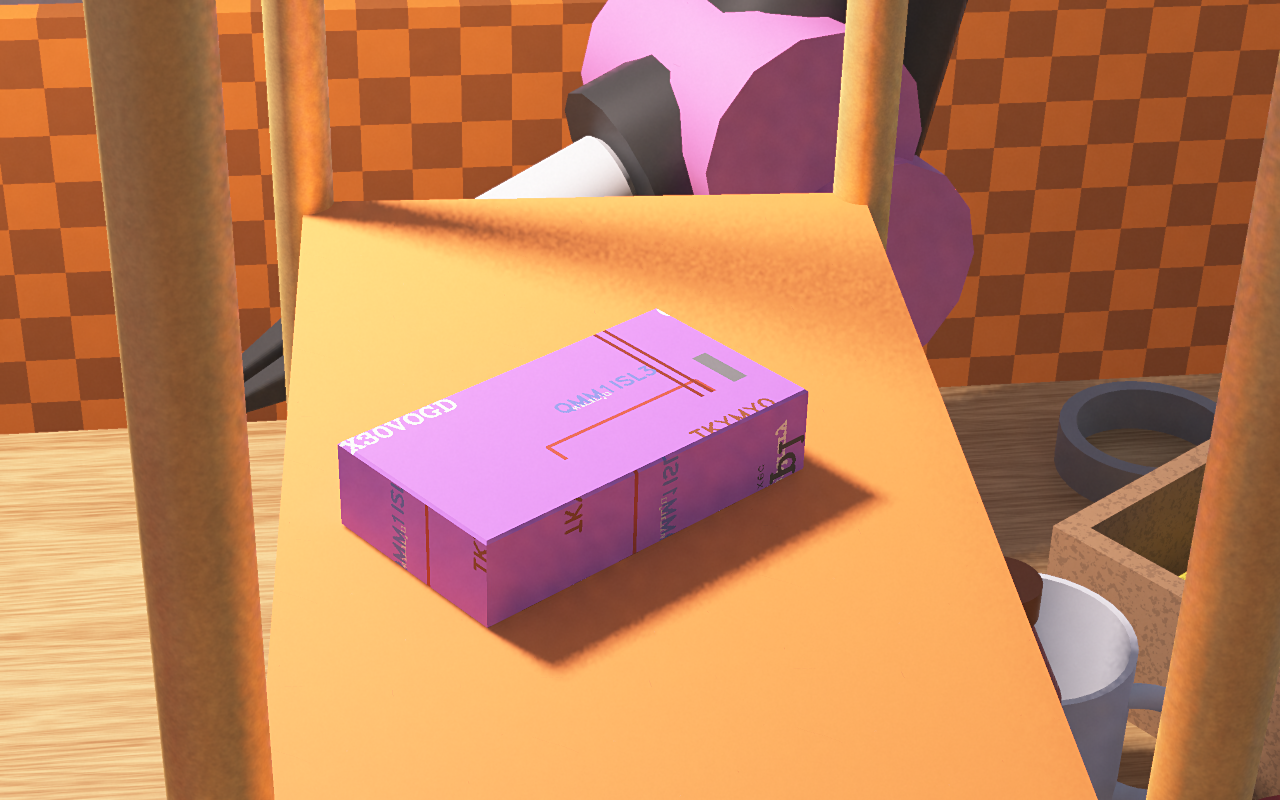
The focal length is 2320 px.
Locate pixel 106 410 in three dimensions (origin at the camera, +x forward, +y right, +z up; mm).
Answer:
(1359, -312, -6)

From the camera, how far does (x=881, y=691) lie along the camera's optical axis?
579 millimetres

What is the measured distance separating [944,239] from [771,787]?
1.724ft

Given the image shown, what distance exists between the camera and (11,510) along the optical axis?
1.132 meters

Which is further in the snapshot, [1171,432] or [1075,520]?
[1171,432]

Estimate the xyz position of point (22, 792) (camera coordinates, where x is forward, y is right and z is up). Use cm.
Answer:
(95.6, -25.4, -16.2)

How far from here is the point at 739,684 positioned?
0.580 m

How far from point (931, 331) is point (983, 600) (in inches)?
17.91

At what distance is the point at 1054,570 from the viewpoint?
3.338 feet

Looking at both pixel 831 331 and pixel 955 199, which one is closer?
pixel 831 331

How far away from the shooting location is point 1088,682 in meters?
0.958

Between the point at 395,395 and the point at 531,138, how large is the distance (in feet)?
2.061

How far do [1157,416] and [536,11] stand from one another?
0.399 metres

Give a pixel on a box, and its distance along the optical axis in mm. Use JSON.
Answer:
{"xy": [570, 463], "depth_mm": 615}

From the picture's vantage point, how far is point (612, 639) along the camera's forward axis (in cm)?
59.4

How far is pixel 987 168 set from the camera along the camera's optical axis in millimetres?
1356

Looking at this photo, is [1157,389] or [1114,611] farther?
[1157,389]

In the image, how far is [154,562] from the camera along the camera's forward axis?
41.1 cm
